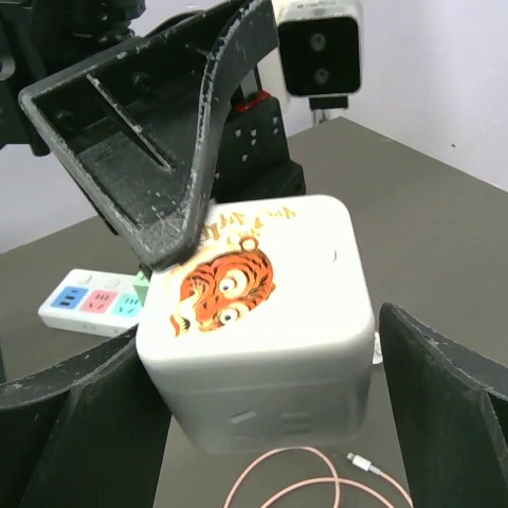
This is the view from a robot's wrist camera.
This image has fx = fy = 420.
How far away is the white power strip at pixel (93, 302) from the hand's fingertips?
My estimate: 42 cm.

